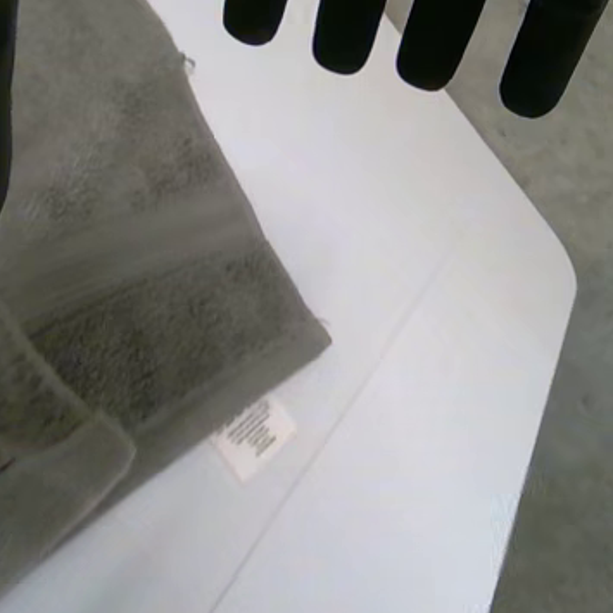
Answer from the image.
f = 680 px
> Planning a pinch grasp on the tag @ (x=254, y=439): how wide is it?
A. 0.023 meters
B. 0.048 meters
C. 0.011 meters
A
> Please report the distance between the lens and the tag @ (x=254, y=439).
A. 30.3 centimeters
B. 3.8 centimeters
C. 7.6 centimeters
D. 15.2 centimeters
A
